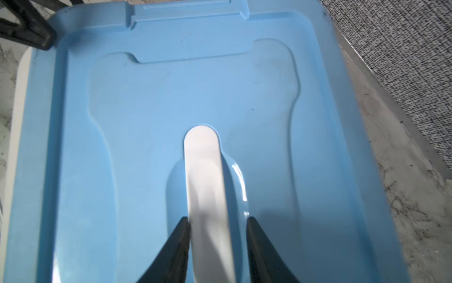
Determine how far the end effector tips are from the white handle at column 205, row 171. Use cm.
The fingertips are 3.1 cm from the white handle at column 205, row 171.

